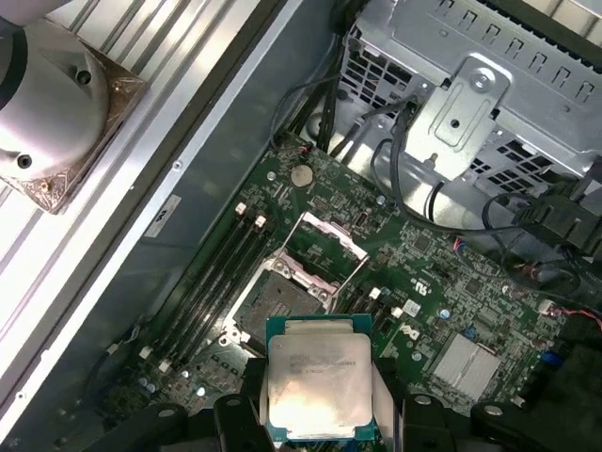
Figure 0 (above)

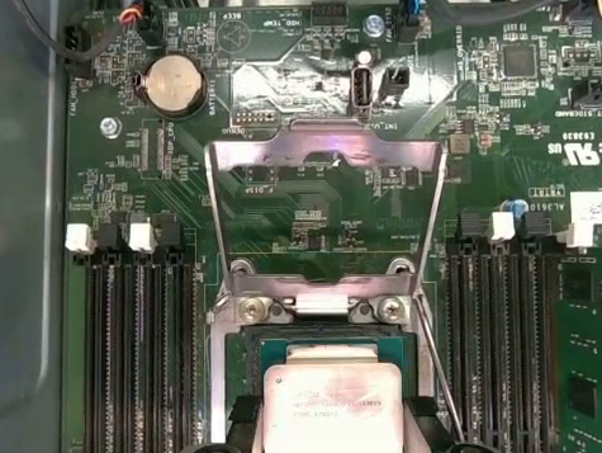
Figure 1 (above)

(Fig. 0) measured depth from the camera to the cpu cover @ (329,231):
33.1 cm
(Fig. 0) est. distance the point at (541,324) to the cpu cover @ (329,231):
20.5 cm
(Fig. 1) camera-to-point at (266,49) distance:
18.0 cm
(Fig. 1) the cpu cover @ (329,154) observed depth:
17.7 cm
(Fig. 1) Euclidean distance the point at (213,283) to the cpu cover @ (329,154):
6.0 cm
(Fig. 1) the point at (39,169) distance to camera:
16.8 cm
